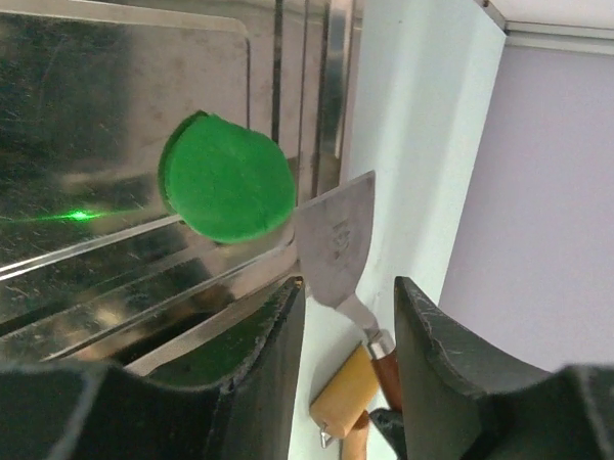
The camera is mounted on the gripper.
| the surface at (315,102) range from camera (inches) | 10.7 |
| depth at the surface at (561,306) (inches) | 24.4 |
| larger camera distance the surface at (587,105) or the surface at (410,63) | surface at (587,105) |
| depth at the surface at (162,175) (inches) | 8.0 |
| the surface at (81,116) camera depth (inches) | 6.6 |
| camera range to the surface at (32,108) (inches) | 6.1 |
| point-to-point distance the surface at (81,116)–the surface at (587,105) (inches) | 24.4 |
